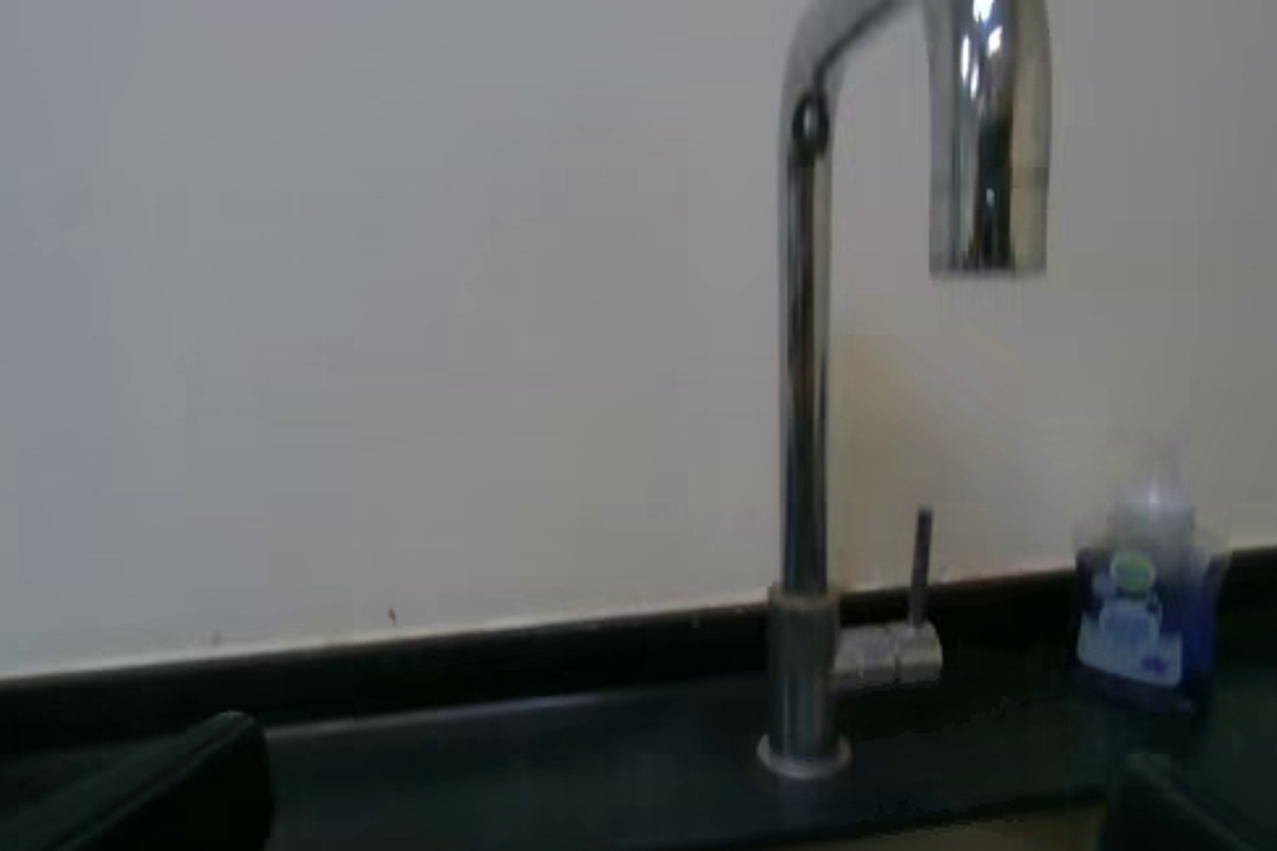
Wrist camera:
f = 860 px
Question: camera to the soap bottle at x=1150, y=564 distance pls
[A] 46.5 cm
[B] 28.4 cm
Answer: [A] 46.5 cm

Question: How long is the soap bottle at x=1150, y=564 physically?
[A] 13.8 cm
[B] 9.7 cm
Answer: [A] 13.8 cm

